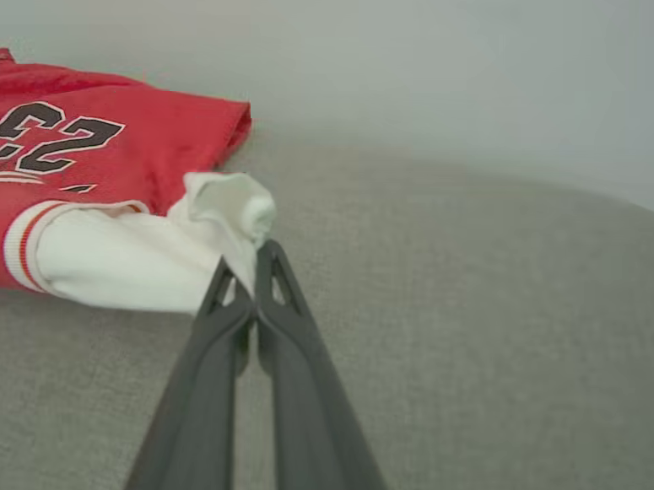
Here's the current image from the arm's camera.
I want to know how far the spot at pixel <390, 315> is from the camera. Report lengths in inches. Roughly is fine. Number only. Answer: 10
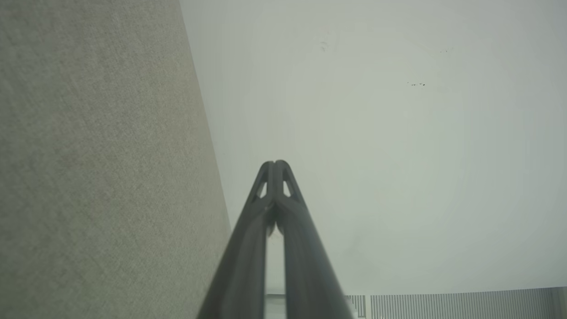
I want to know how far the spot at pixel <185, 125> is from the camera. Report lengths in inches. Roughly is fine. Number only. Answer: 12
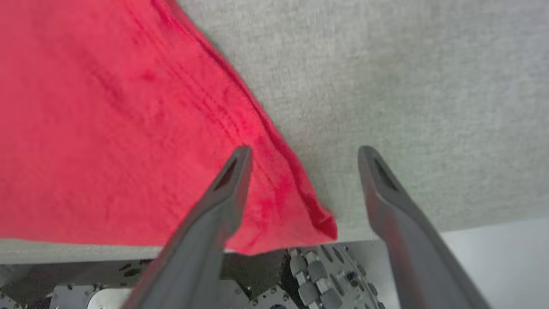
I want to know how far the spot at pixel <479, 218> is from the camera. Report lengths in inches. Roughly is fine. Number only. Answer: 5
